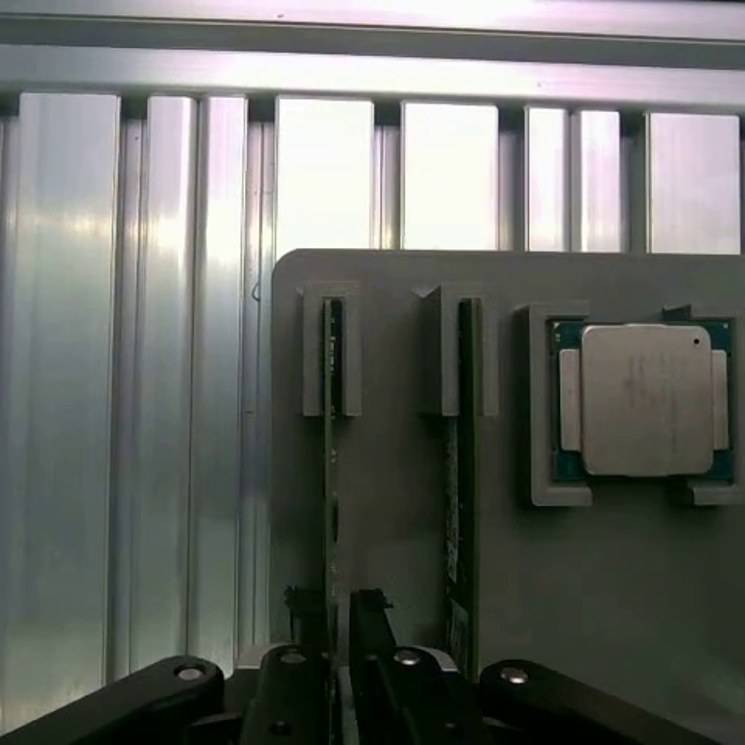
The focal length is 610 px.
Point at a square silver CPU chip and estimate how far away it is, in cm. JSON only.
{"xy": [644, 371], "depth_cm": 17.1}
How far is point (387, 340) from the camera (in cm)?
18.2
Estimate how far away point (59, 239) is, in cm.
18.9
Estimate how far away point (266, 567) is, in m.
0.188
